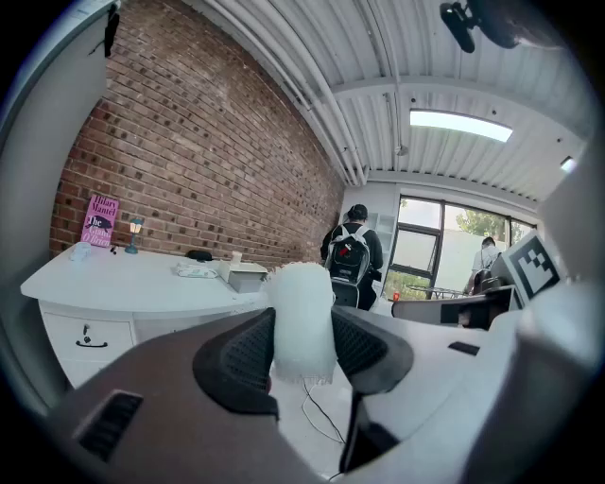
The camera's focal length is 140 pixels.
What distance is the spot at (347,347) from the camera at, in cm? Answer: 6.8 centimetres from the camera.
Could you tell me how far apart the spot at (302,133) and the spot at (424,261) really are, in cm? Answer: About 313.4 centimetres.
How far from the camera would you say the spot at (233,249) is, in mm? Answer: Around 1109 millimetres.
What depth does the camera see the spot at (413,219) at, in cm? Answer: It's roughly 252.2 centimetres from the lens.
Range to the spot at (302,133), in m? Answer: Estimated at 1.508 metres.
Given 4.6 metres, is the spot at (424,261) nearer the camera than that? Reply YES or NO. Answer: YES
